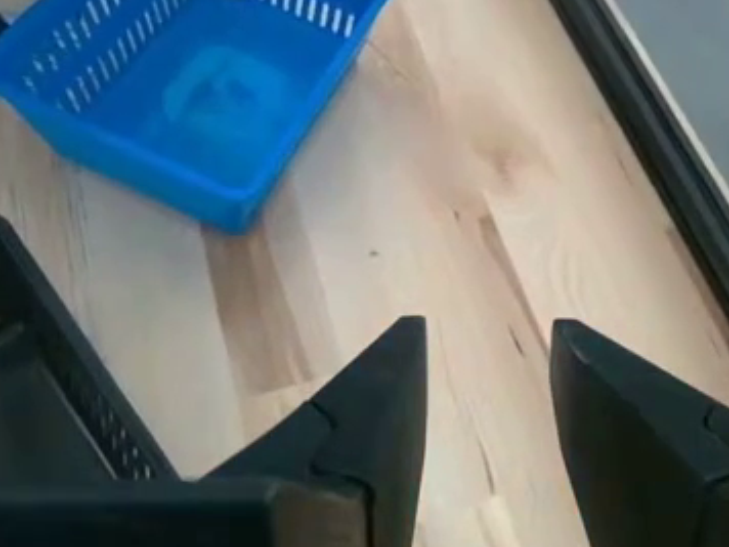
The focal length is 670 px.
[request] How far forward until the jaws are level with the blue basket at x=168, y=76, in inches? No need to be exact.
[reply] 9 in
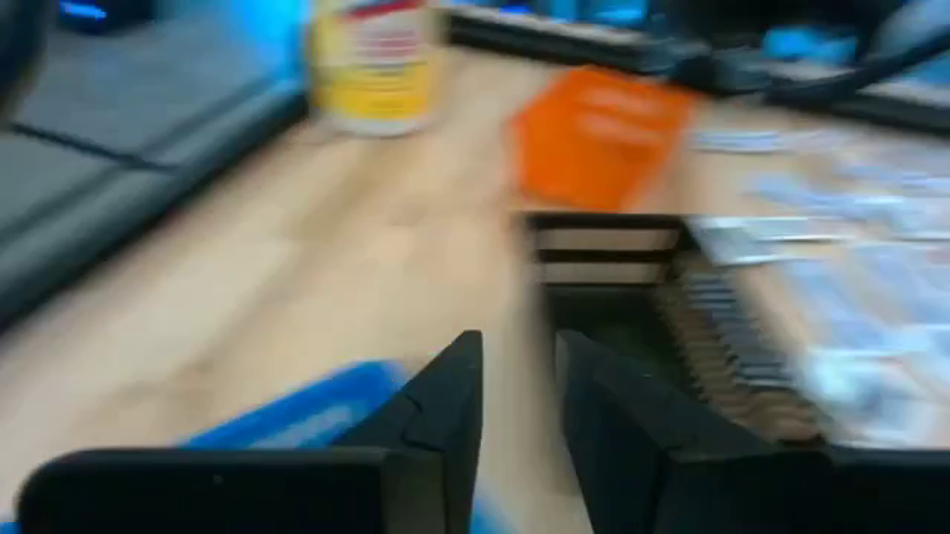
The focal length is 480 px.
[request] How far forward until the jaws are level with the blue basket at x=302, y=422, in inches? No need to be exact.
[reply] 2 in
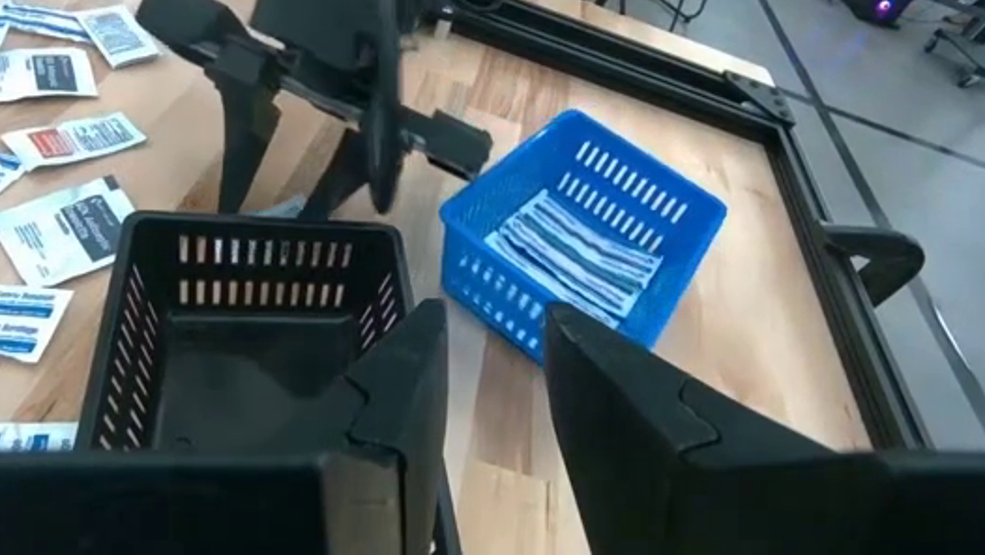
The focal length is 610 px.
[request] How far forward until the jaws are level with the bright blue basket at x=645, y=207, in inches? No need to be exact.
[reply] 10 in
